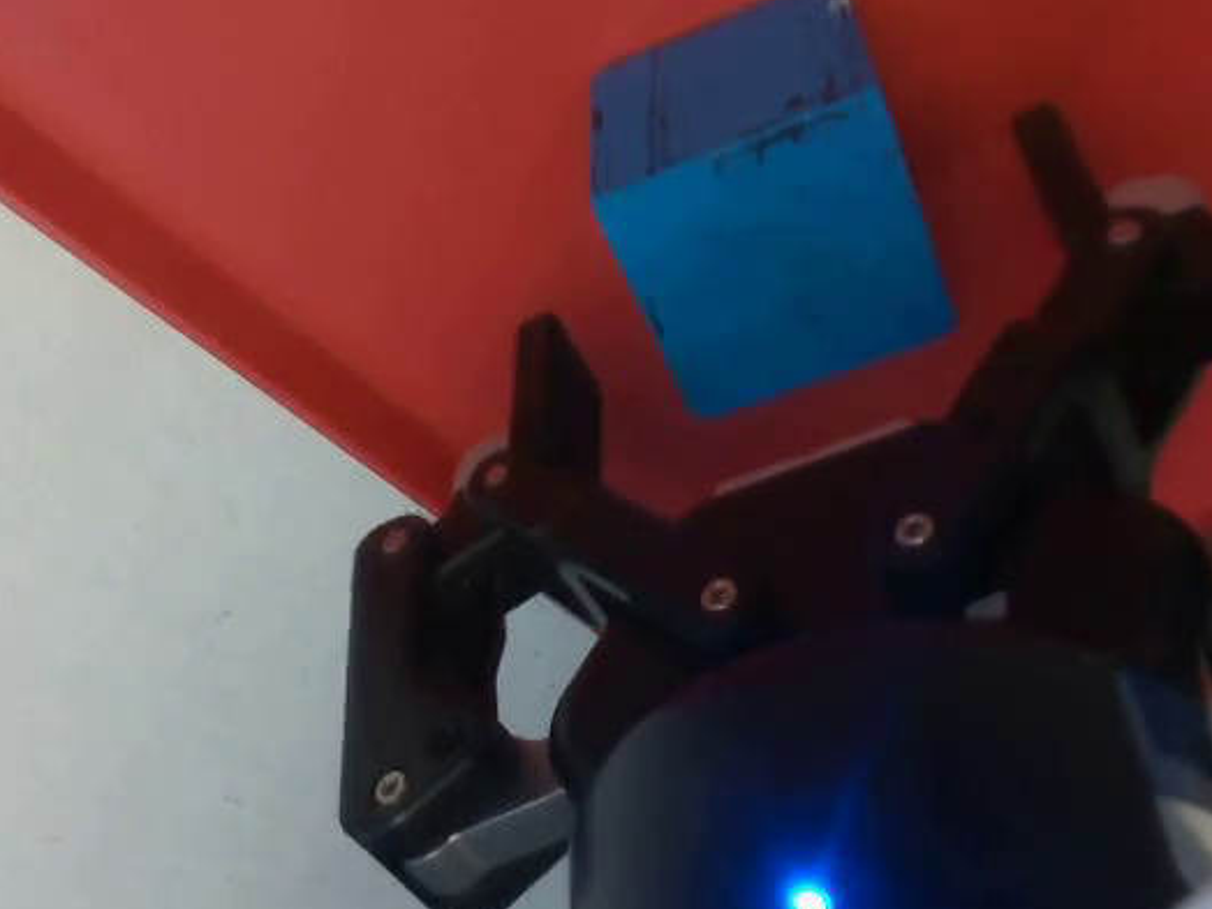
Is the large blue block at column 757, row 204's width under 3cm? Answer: no
